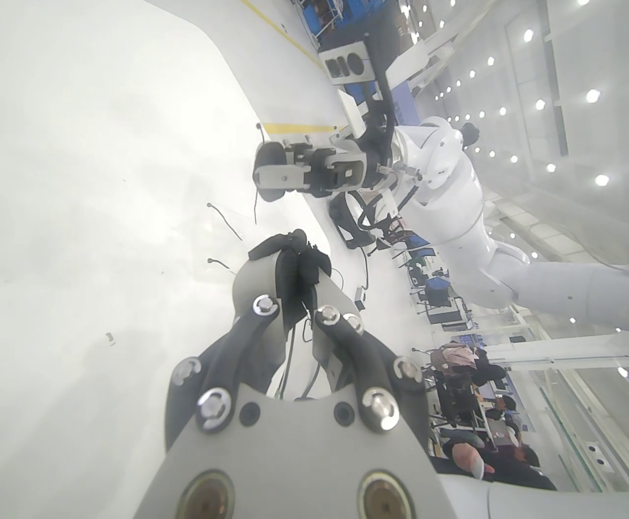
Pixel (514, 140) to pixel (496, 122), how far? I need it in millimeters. 543
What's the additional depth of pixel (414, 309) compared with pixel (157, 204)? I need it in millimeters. 3820
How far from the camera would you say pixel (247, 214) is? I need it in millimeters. 404
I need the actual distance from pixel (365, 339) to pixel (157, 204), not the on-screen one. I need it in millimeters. 296
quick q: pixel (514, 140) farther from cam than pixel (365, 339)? Yes
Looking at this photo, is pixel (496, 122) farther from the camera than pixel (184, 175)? Yes
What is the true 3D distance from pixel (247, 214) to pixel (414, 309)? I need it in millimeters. 4418
